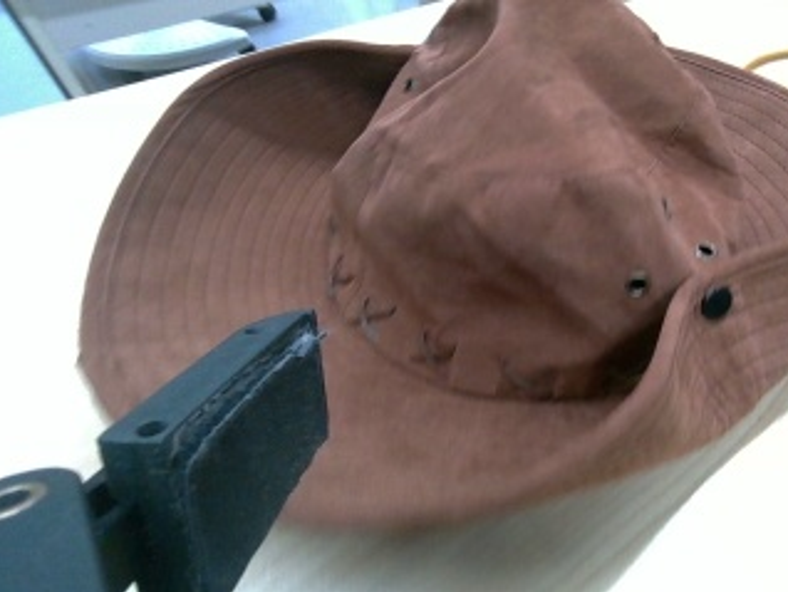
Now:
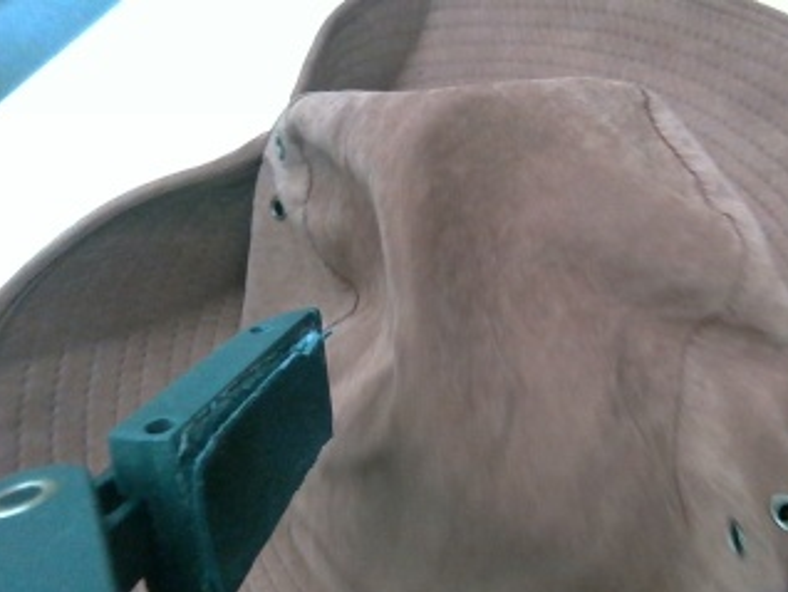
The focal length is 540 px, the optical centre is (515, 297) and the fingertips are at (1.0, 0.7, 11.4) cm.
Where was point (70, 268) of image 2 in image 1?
[264, 78]
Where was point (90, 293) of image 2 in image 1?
[267, 102]
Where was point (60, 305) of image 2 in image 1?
[250, 99]
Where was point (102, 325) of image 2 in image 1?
[263, 126]
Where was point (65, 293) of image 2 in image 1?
[256, 93]
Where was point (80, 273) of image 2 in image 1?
[268, 85]
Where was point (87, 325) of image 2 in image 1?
[255, 121]
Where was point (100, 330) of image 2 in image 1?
[260, 128]
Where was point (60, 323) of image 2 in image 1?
[244, 110]
